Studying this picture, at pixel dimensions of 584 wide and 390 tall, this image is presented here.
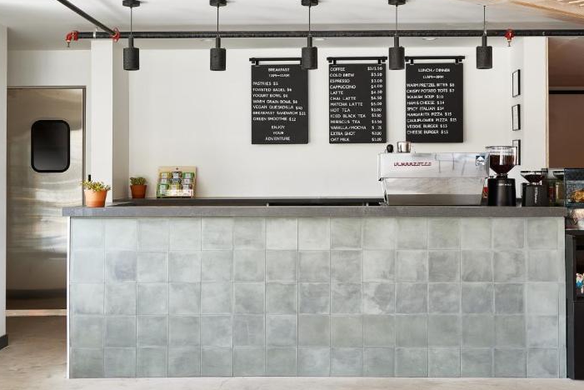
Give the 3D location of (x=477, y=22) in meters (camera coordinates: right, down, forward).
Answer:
(1.50, -1.40, 5.41)

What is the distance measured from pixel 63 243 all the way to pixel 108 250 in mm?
2582

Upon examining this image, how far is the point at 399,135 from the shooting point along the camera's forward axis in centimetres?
649

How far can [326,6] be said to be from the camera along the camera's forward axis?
493cm

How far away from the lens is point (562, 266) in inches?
173

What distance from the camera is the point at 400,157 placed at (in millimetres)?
4827

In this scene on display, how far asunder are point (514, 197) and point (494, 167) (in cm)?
24

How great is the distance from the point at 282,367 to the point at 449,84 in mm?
3290

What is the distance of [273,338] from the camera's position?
449 centimetres

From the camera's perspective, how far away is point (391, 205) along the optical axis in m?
4.70

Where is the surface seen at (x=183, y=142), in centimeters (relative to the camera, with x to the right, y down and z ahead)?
(-104, -51, 663)

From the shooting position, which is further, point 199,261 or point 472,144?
point 472,144

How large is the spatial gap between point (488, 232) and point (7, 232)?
15.8 feet

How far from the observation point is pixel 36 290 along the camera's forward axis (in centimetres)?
693

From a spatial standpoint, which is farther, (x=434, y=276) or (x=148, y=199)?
(x=148, y=199)

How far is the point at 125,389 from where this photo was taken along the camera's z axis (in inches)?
170

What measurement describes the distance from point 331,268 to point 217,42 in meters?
1.88

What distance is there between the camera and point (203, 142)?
663cm

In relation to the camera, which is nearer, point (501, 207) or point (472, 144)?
point (501, 207)

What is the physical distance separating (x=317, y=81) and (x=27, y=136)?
2.95 m

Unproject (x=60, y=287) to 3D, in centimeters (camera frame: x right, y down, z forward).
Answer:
(-228, 91, 691)
